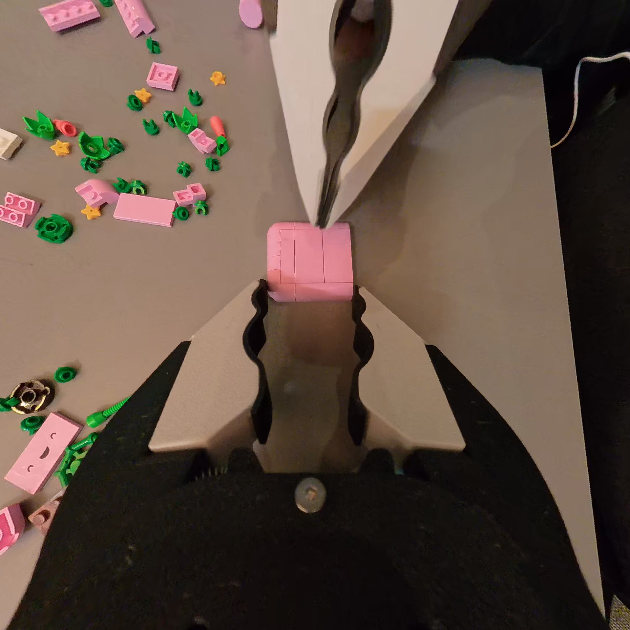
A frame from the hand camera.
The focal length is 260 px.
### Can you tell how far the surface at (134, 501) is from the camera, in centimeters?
5.2

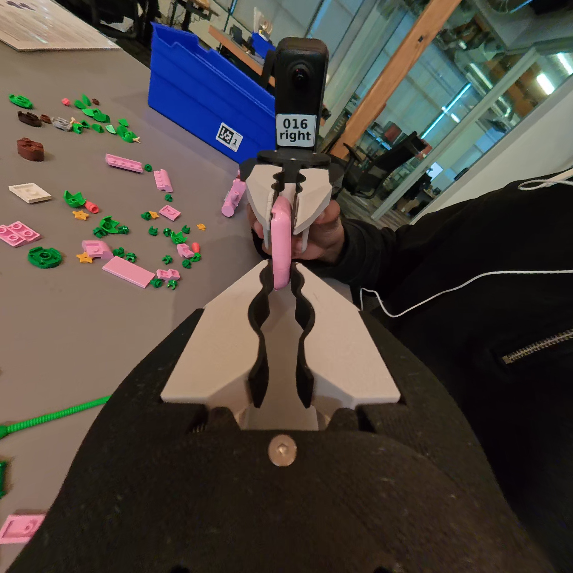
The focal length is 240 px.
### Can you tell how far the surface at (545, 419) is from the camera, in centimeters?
16.9

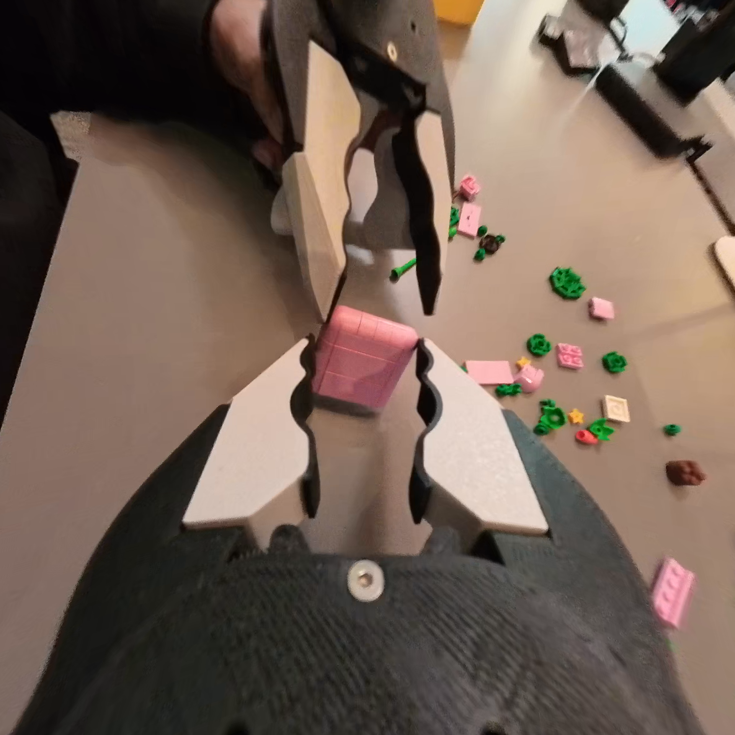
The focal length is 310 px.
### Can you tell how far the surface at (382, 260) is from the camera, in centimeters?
22.4

